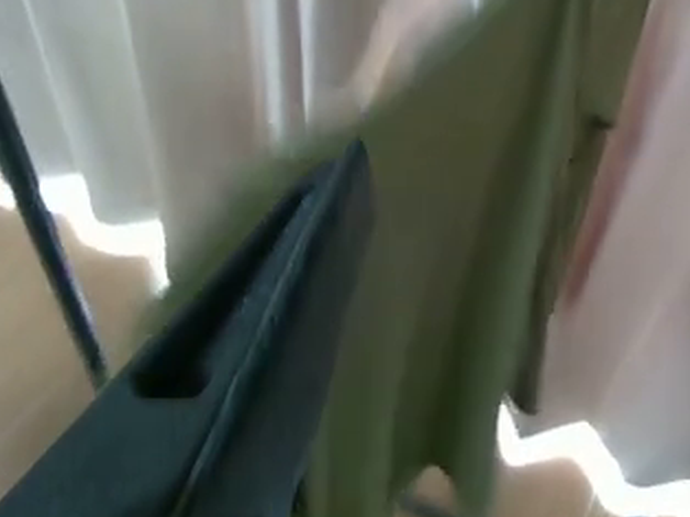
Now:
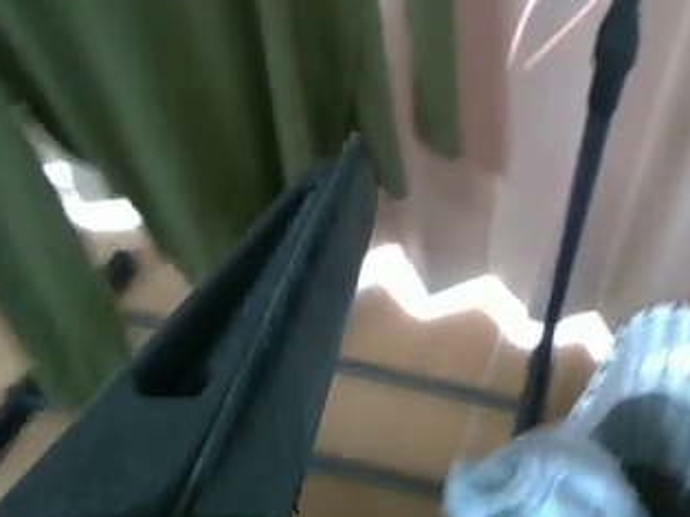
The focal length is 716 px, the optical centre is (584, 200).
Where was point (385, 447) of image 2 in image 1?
out of view
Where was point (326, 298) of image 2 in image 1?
on the gripper
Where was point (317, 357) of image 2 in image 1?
on the gripper
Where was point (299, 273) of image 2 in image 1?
on the gripper
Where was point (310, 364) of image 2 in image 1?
on the gripper
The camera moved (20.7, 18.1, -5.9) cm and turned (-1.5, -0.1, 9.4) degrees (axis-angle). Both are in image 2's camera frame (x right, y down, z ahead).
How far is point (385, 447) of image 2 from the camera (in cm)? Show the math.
Same point in image 1: out of view, so can't triangulate
Depth by eye ≈ 96.7 cm
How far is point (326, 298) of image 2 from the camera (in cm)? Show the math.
Same point in image 1: it moves with the camera, so can't triangulate
Depth by eye ≈ 12.5 cm
